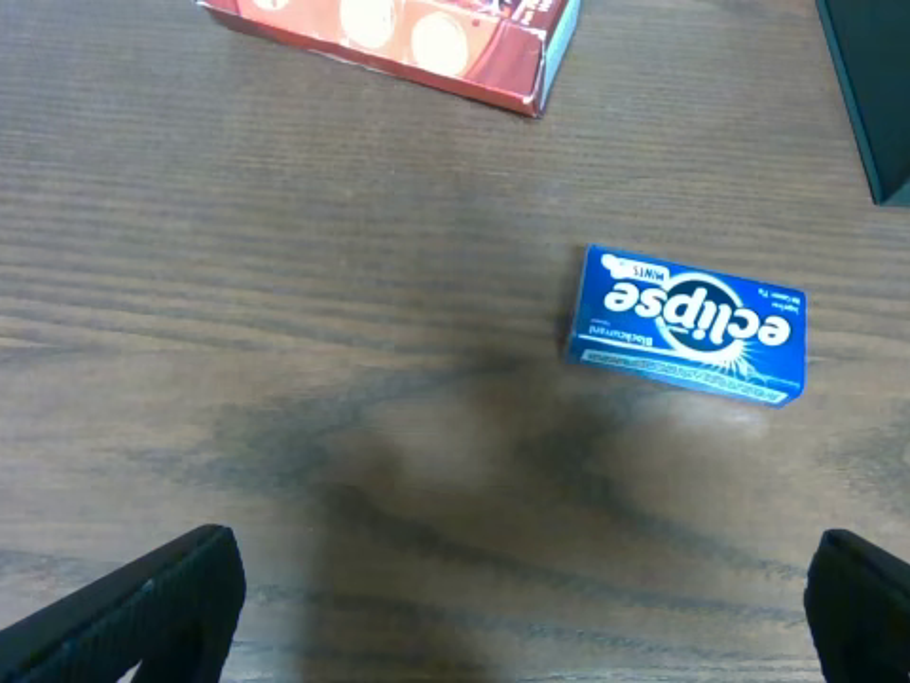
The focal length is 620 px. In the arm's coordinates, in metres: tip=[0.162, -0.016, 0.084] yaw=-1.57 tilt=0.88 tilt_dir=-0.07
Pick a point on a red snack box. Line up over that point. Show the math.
Red snack box: pixel (480, 48)
Going straight down, the gripper lands at: (490, 588)
Error right in the picture ≈ -0.010 m
Error up in the picture ≈ 0.184 m
Picture right, in the arm's axes = (cos(yaw), sin(yaw)) = (cos(-1.57), sin(-1.57)) = (0.001, -1.000)
Picture up, in the arm's axes = (-sin(yaw), cos(yaw)) = (1.000, 0.001)
Move = error right × picture right + error up × picture up = -0.010 × (0.001, -1.000) + 0.184 × (1.000, 0.001) = (0.184, 0.010) m
New position = tip + move = (0.162, -0.016) + (0.184, 0.010) = (0.346, -0.006) m
Distance to move = √(0.184² + 0.010²) = 0.184 m
Lined up already (within 0.02 m)? 0.184 ≥ 0.02, so no
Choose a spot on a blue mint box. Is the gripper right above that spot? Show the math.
Blue mint box: pixel (694, 329)
Going straight down, the gripper lands at: (490, 588)
Error right in the picture ≈ 0.063 m
Error up in the picture ≈ 0.078 m
Picture right, in the arm's axes = (cos(yaw), sin(yaw)) = (cos(-1.57), sin(-1.57)) = (0.001, -1.000)
Picture up, in the arm's axes = (-sin(yaw), cos(yaw)) = (1.000, 0.001)
Move = error right × picture right + error up × picture up = 0.063 × (0.001, -1.000) + 0.078 × (1.000, 0.001) = (0.078, -0.063) m
New position = tip + move = (0.162, -0.016) + (0.078, -0.063) = (0.240, -0.079) m
Distance to move = √(0.078² + (-0.063)²) = 0.100 m
Lined up (within 0.02 m)? 0.100 ≥ 0.02, so no
